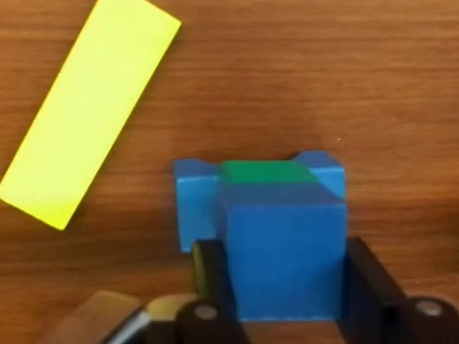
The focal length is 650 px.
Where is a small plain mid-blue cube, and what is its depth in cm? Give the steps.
Position in the image: (281, 218)
Edges: (226, 251), (344, 251)
Size in the image = 344 − 226 = 118 px
Actual size ≈ 3.0 cm
Distance = focal length × actual size ÷ size in the image = 650 × 3.0 ÷ 118 = 16.5 cm
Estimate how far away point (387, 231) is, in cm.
26.5
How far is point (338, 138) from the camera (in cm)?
25.3
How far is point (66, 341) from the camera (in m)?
0.12
